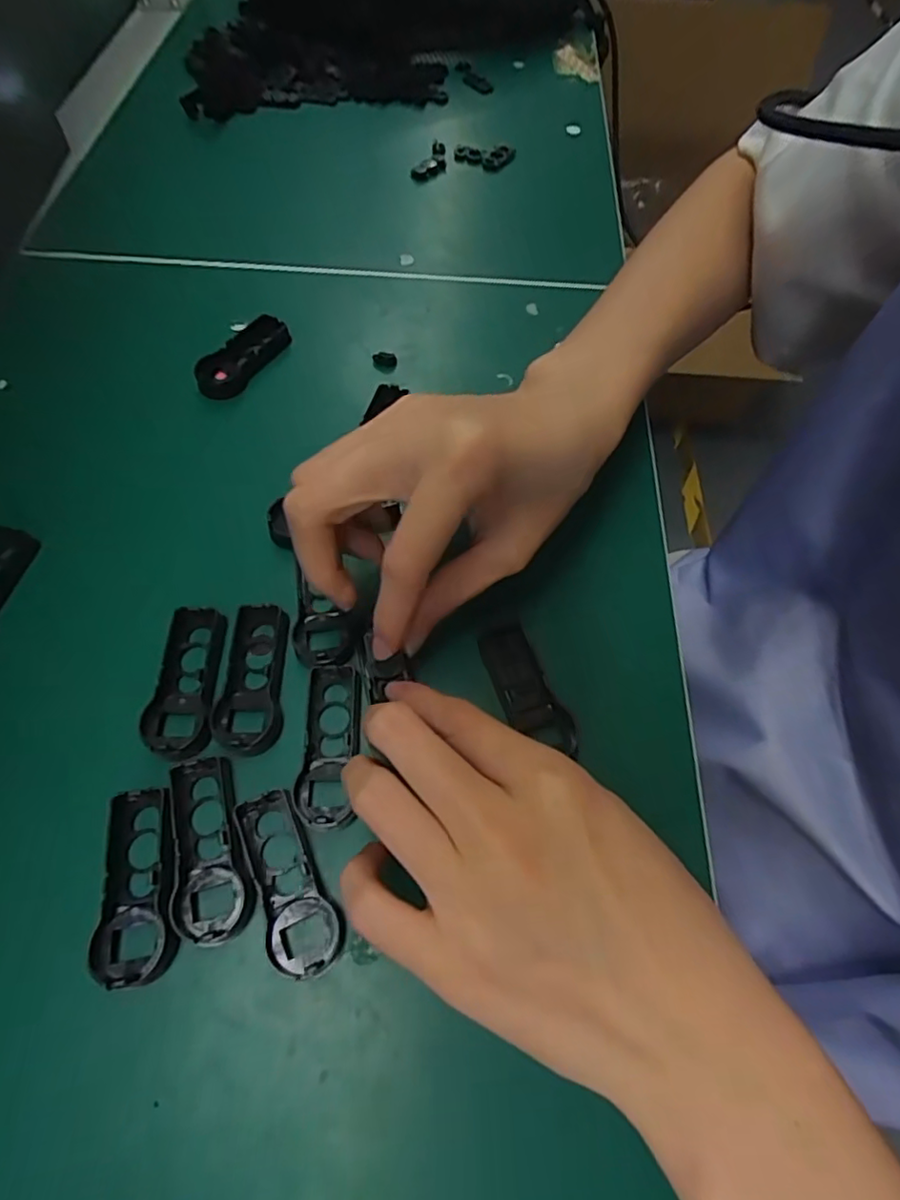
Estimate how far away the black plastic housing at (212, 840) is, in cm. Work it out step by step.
Edges: (212, 756), (213, 946)
True span ≈ 6.1 cm
Span in pixels = √((213 - 212)² + (946 - 756)²) = 190 px
Focal length ≈ 590 px
Depth = focal length · true span / span in pixels = 590 · 6.1 / 190 = 18.9 cm
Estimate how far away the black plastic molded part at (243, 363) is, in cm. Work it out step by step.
Edges: (199, 392), (287, 327)
True span ≈ 5.5 cm
Span in pixels = √((287 - 199)² + (392 - 327)²) = 109 px
Depth = focal length · true span / span in pixels = 590 · 5.5 / 109 = 29.8 cm
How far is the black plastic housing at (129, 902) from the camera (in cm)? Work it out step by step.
Edges: (134, 790), (132, 988)
True span ≈ 6.2 cm
Span in pixels = √((134 - 132)² + (988 - 790)²) = 198 px
Depth = focal length · true span / span in pixels = 590 · 6.2 / 198 = 18.5 cm
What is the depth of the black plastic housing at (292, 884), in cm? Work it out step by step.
Edges: (274, 791), (314, 976)
True span ≈ 6.0 cm
Span in pixels = √((314 - 274)² + (976 - 791)²) = 189 px
Depth = focal length · true span / span in pixels = 590 · 6.0 / 189 = 18.7 cm
